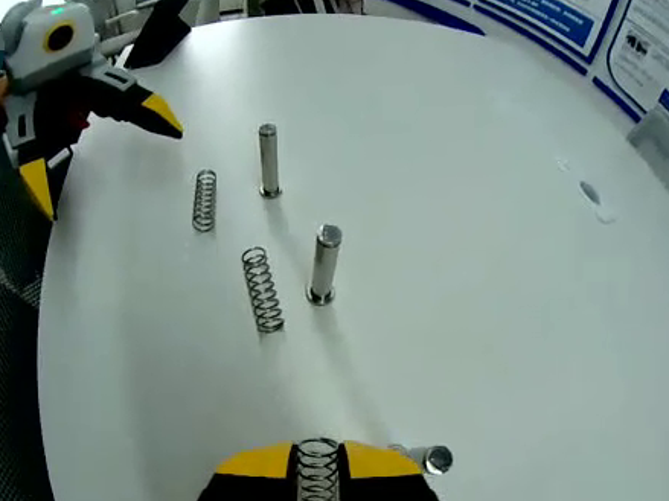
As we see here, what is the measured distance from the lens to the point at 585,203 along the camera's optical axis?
1.016 feet

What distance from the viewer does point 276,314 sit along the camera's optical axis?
18.2cm

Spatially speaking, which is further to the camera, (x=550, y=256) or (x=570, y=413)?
(x=550, y=256)

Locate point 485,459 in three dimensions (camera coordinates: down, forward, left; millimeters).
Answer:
(117, 142, -90)

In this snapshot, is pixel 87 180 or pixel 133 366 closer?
pixel 133 366

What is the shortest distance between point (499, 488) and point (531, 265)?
0.174 metres

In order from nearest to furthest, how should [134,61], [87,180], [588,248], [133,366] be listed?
[133,366]
[87,180]
[588,248]
[134,61]

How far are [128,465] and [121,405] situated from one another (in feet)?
0.116

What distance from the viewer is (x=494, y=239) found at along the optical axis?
0.241 m

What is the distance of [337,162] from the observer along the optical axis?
270mm

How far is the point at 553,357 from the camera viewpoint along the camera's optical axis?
185 millimetres

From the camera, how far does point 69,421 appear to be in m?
0.123

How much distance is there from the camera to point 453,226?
9.55 inches

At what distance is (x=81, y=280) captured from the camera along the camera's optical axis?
0.179 metres

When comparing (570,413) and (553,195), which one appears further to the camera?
(553,195)

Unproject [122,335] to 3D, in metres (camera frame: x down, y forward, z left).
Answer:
(0.049, 0.161, 0.131)

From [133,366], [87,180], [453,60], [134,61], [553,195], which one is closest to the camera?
[133,366]

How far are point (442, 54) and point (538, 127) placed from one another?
0.257 meters

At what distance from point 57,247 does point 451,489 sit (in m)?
0.332

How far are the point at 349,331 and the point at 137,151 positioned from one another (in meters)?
0.263

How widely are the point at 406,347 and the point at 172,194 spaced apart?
0.207 meters

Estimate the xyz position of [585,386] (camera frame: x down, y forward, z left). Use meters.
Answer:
(0.094, 0.173, -0.195)

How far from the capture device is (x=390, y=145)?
11.63 inches
